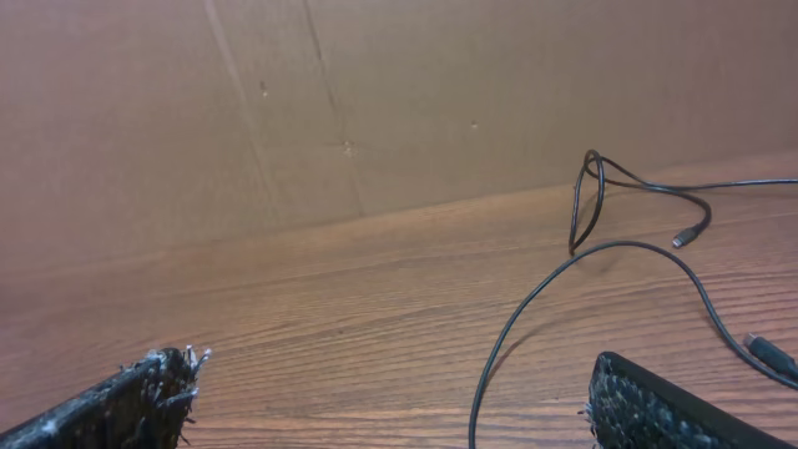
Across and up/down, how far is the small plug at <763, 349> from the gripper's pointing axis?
Go 24.7 cm to the right and 11.9 cm down.

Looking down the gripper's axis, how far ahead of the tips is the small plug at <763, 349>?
Roughly 14.1 cm.

